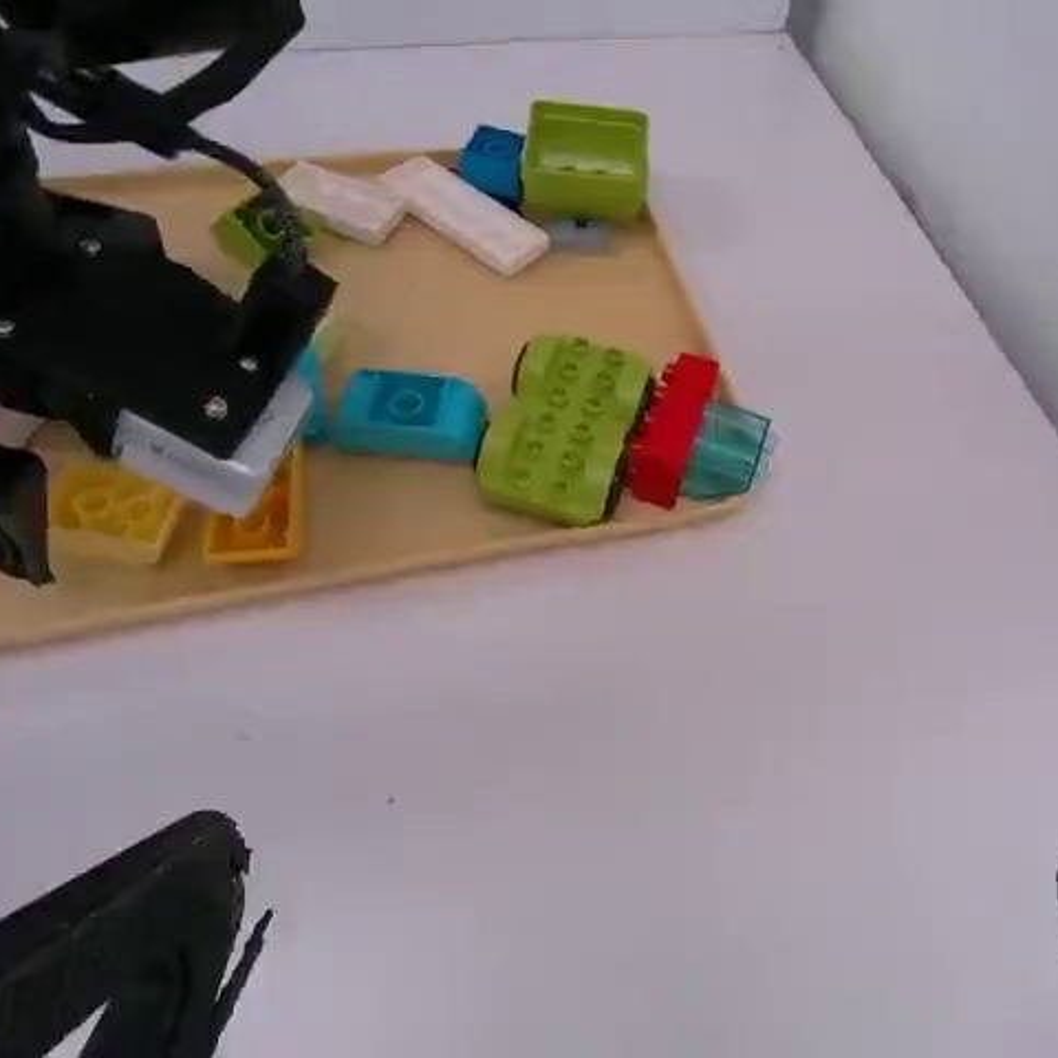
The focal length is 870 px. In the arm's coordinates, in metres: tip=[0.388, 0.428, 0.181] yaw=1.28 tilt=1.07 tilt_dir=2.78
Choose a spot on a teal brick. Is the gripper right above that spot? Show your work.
Teal brick: at (408, 415)
Where the gripper would land: (573, 1043)
Offset right in the picture ≈ -0.083 m
Offset up in the picture ≈ 0.229 m
Picture right, in the arm's axes = (cos(yaw), sin(yaw)) = (cos(1.28), sin(1.28)) = (0.287, 0.958)
Picture up, in the arm's axes = (-sin(yaw), cos(yaw)) = (-0.958, 0.287)
Move = offset right × picture right + offset up × picture up = -0.083 × (0.287, 0.958) + 0.229 × (-0.958, 0.287) = (-0.243, -0.014) m
Target = tip + move = (0.388, 0.428) + (-0.243, -0.014) = (0.145, 0.414) m
Distance to move = √((-0.243)² + (-0.014)²) = 0.243 m
Lined up (within 0.02 m)? 0.243 ≥ 0.02, so no
